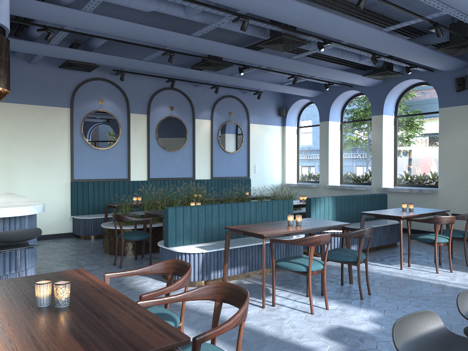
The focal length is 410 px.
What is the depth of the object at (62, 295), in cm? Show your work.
Edges: (62, 280), (62, 307)
True size ≈ 13.6 cm
Size in pixels = 307 − 280 = 27 px
Distance from the camera = focal length × true size ÷ size in pixels = 410 × 13.6 ÷ 27 = 206.5 cm
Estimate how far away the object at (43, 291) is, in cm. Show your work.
Edges: (43, 280), (43, 307)
True size ≈ 13.5 cm
Size in pixels = 307 − 280 = 27 px
Distance from the camera = focal length × true size ÷ size in pixels = 410 × 13.5 ÷ 27 = 205.0 cm
